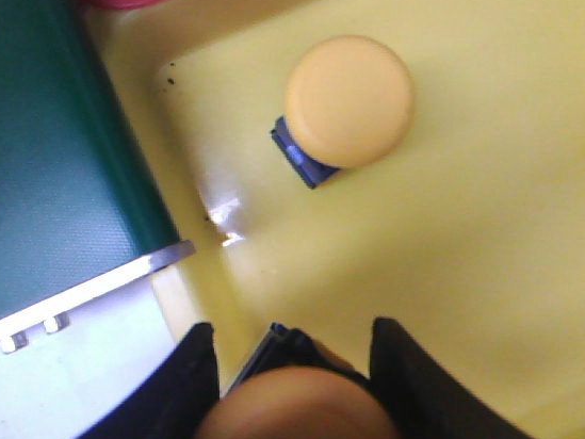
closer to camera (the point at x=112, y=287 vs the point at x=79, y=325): the point at x=112, y=287
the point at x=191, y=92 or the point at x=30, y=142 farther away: the point at x=191, y=92
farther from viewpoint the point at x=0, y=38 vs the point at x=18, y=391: the point at x=18, y=391
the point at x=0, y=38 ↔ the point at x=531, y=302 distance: 22.4 cm
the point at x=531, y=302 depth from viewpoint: 23.1 cm
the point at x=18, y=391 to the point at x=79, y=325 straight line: 3.7 cm
